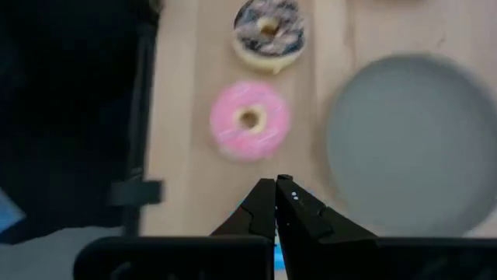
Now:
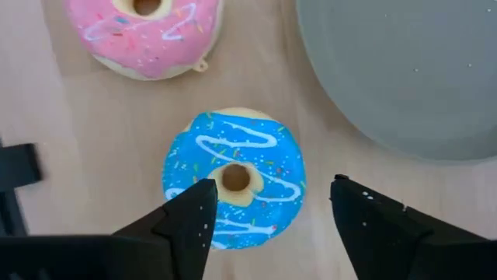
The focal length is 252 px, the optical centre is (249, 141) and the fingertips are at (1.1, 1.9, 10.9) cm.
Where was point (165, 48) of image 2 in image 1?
[257, 147]
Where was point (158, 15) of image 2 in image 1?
[257, 131]
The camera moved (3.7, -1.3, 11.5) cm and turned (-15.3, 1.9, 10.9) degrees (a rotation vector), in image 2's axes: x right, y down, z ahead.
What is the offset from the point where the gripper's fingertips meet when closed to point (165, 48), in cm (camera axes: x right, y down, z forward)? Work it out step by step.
Same point in image 1: (257, 147)
Lens distortion: small
Corrected for the turn = (257, 147) rotated by (15.3, -1.9, -10.9) degrees = (243, 78)
Shift in x = 243 − 165 = 78 px
Pixels from centre = 243 − 249 = -6 px
Depth = (focal length × move right − pixels from centre × move ahead) ÷ shift = (252 × 3.7 − (-6) × 11.5) ÷ 78 = (932.4 − (-69)) ÷ 78 = 1001.4 ÷ 78 = 12.8 cm
Right of the camera = (x − centre x) × depth ÷ focal length = (165 − 249) × 12.8 ÷ 252 = -4.3 cm
Down from the camera = (y − centre y) × depth ÷ focal length = (48 − 141) × 12.8 ÷ 252 = -4.7 cm
Offset = (right, down, depth) − fingertips = (-4.3, -4.7, 12.8) − (1.1, 1.9, 10.9) = (-5.4, -6.6, 1.9) cm
Between the fingers? no
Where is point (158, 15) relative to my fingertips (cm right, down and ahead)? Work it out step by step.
Same point in image 1: (257, 131)
Lens distortion: small
Corrected for the turn = (257, 131) rotated by (15.3, -1.9, -10.9) degrees = (240, 61)
Shift in x = 240 − 158 = 82 px
Pixels from centre = 240 − 249 = -9 px
Depth = (focal length × move right − pixels from centre × move ahead) ÷ shift = (252 × 3.7 − (-9) × 11.5) ÷ 82 = (932.4 − (-103.5)) ÷ 82 = 1035.9 ÷ 82 = 12.6 cm
Right of the camera = (x − centre x) × depth ÷ focal length = (158 − 249) × 12.6 ÷ 252 = -4.5 cm
Down from the camera = (y − centre y) × depth ÷ focal length = (15 − 141) × 12.6 ÷ 252 = -6.3 cm
Offset = (right, down, depth) − fingertips = (-4.5, -6.3, 12.6) − (1.1, 1.9, 10.9) = (-5.6, -8.2, 1.7) cm
Between the fingers? no
